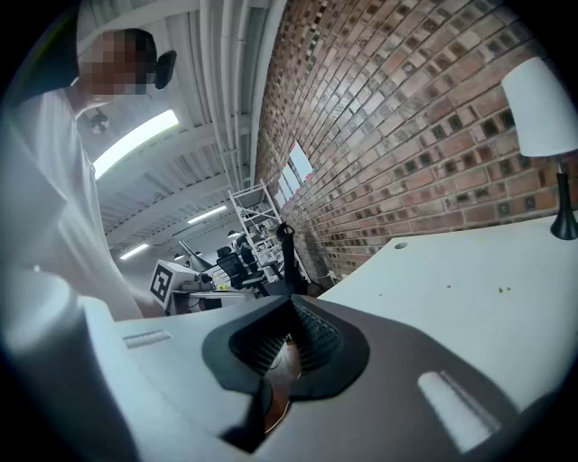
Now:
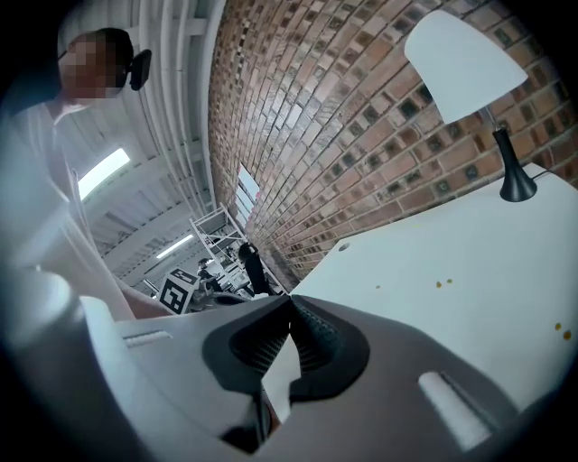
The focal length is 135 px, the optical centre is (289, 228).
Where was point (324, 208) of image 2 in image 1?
[385, 203]
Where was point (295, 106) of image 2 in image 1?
[377, 94]
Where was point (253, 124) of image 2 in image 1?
[321, 103]
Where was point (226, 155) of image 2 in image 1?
[279, 132]
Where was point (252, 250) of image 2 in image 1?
[288, 231]
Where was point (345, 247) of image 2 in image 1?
[401, 246]
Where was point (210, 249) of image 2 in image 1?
[244, 222]
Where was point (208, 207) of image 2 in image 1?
[245, 183]
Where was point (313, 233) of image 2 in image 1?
[364, 225]
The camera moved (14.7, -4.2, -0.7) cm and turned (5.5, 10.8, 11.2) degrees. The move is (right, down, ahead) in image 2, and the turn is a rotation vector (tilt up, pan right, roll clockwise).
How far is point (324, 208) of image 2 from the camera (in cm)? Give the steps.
Match in image 1: (385, 203)
Lens distortion: too large to triangulate
Depth ≈ 68.1 cm
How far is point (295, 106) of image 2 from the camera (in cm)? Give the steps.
Match in image 1: (377, 94)
Lens distortion: too large to triangulate
Depth ≈ 46.6 cm
